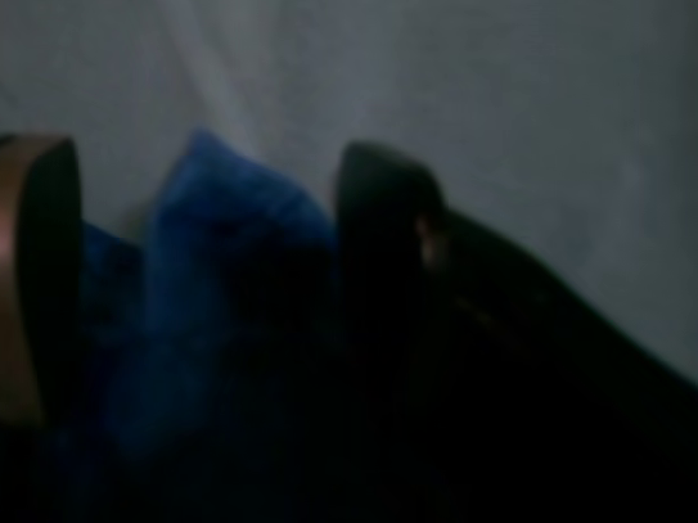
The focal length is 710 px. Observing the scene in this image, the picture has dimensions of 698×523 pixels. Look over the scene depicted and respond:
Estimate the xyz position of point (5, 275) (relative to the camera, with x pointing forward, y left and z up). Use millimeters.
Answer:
(73, 38, -2)

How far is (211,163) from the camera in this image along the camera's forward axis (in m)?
0.159

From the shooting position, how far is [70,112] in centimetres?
21.6

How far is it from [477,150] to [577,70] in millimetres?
19

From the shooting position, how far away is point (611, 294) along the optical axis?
0.346 feet

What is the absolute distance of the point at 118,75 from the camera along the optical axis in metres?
0.196

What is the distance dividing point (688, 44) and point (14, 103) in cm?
22.8

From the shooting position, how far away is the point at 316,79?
0.143m

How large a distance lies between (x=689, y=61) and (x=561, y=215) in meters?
0.026

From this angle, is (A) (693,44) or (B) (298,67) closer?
(A) (693,44)

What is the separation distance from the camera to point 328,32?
14.1 cm

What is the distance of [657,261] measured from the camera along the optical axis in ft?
0.334

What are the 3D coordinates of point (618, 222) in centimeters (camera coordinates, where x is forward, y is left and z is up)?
(10.5, -3.5, 0.6)

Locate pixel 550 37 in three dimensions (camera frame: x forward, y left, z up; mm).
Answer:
(111, -29, 34)

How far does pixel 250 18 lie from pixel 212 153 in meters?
0.032

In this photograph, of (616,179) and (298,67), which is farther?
(298,67)

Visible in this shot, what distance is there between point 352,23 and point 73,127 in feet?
0.388

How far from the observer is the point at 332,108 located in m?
0.140

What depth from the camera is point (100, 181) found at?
20.2 centimetres
